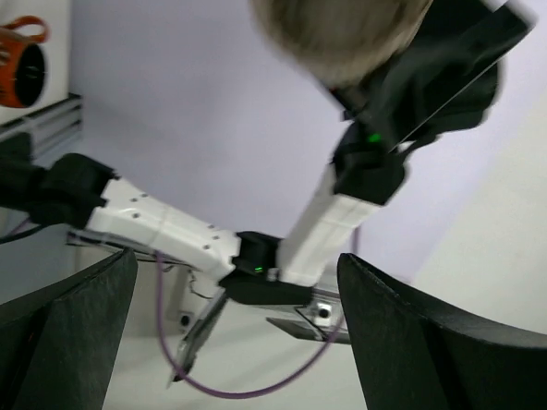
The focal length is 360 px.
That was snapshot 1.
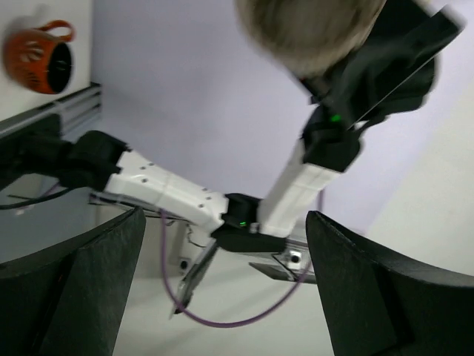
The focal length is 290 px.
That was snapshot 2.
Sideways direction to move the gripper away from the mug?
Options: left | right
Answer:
right
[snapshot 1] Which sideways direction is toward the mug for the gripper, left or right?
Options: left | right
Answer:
left
